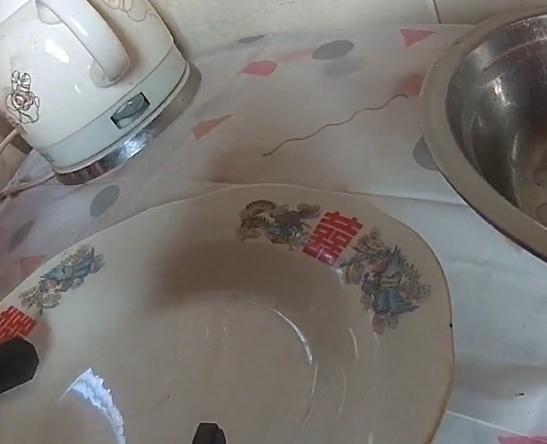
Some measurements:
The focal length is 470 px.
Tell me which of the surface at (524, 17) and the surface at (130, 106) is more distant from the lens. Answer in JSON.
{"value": "surface at (130, 106)"}
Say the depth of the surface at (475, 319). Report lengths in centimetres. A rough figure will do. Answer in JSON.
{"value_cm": 15}
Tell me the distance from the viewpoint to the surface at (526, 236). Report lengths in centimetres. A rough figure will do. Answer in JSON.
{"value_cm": 11}
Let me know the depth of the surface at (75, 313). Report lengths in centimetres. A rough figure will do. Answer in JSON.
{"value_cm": 18}
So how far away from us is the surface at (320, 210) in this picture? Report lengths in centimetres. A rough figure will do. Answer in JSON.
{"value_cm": 15}
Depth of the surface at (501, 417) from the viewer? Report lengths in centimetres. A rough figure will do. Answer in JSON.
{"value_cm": 13}
